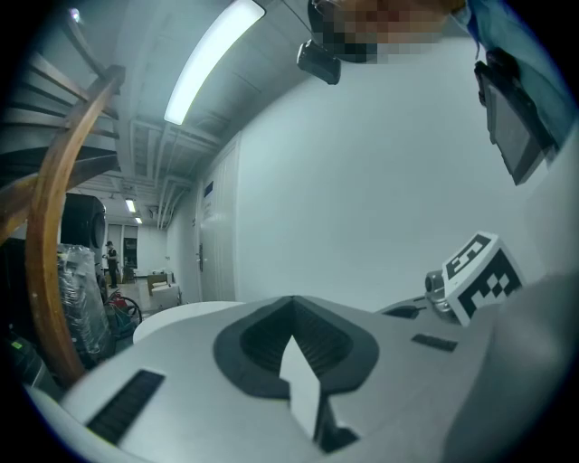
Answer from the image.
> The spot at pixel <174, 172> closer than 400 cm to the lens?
yes
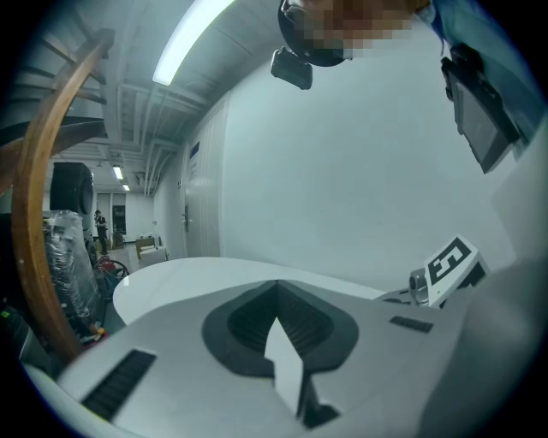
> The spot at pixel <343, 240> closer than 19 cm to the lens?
no
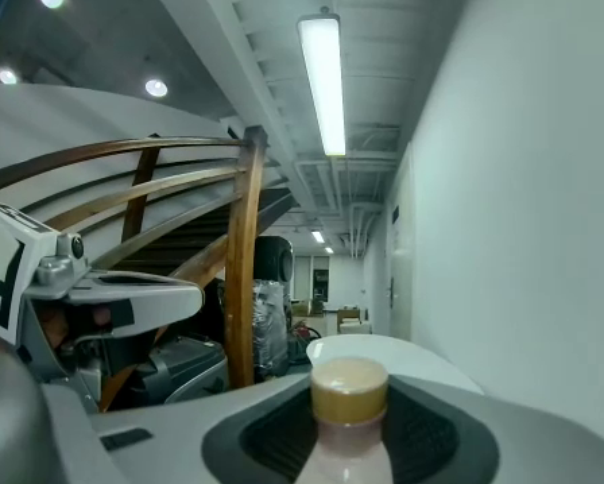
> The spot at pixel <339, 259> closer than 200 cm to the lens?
no
